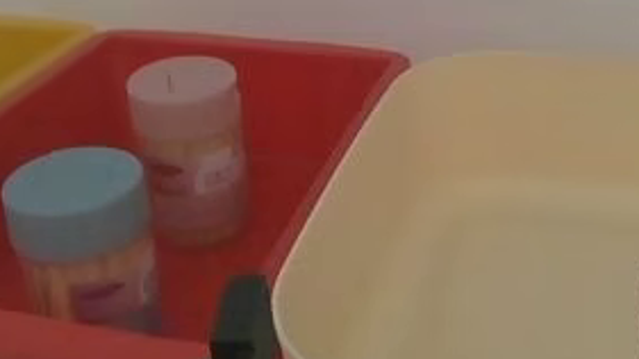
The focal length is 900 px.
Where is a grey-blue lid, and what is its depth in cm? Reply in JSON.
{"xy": [76, 205], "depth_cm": 31.5}
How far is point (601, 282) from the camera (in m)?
0.405
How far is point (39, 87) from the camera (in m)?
0.444
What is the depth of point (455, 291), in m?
0.398
